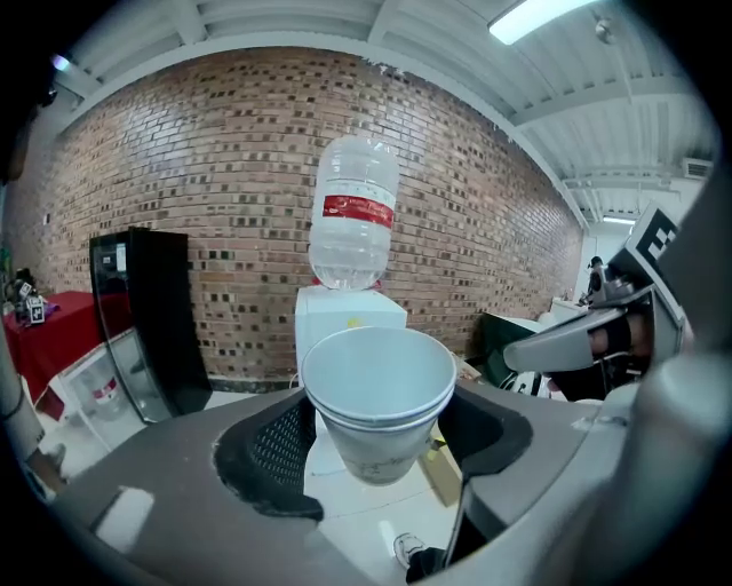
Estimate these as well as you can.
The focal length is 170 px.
Now find how far the surface at (495,343) is from the surface at (427,179). (in centimeters) Return JSON.
=> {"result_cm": 133.3}
Compute the norm of the vector from the surface at (340,151) to the surface at (511,254). (in centimeters) Return JSON.
=> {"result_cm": 174.3}
Looking at this photo, what's the depth of the surface at (454,218) (centimeters)? Return JSON.
=> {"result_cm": 106.7}
What's the z-distance of the surface at (511,254) from the camera (centimeters)? Return JSON.
=> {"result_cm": 134.9}
I want to know how far the surface at (340,151) is from the camera. (in centimeters) Return JSON.
=> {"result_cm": 36.0}
